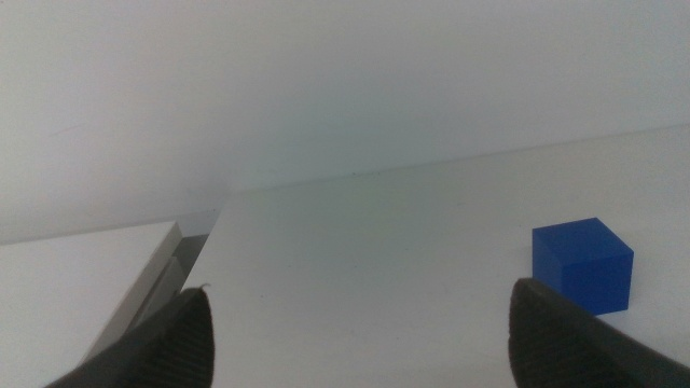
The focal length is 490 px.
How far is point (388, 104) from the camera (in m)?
0.603
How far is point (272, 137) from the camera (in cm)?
62.3
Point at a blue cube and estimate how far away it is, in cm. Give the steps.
Pixel: (582, 264)
Edges: (533, 266), (632, 266)
Span in the image = 632 - 533 = 99 px
Physical span ≈ 6.9 cm
Distance = focal length · physical span / span in the image = 490 · 6.9 / 99 = 34.2 cm
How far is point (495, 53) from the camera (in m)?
0.576
